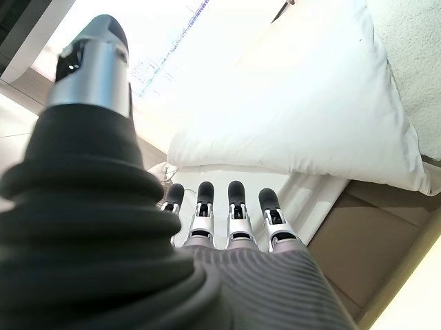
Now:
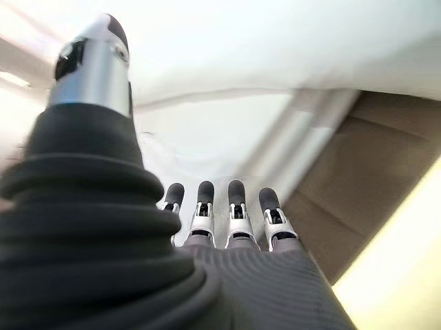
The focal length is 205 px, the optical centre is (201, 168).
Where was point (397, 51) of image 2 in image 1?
[359, 151]
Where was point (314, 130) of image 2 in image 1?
[316, 202]
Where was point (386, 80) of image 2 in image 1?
[354, 171]
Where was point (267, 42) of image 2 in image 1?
[270, 137]
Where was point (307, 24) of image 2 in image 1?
[295, 128]
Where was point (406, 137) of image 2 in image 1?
[391, 216]
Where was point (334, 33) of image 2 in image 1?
[312, 136]
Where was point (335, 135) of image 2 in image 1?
[332, 208]
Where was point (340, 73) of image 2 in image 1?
[318, 164]
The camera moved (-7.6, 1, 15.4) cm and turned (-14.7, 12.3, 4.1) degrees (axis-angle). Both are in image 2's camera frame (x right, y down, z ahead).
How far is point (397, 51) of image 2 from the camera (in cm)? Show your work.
Same point in image 1: (359, 151)
Lens distortion: too large to triangulate
Depth by eye ~ 30.5 cm
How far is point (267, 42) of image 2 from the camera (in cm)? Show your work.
Same point in image 1: (270, 137)
Lens distortion: small
With the camera's turn undone = (270, 137) rotated by (14.7, -12.3, -4.1) degrees = (222, 79)
Disparity in x = 222 - 267 = -45 px
Pixels from centre = 222 - 201 = 21 px
Depth = (focal length * move right - pixels from centre * move ahead) / disparity = (205 * (-7.6) - 21 * 15.4) / (-45) = (-1558 - 323.4) / (-45) = -1881.4 / (-45) = 41.8 cm
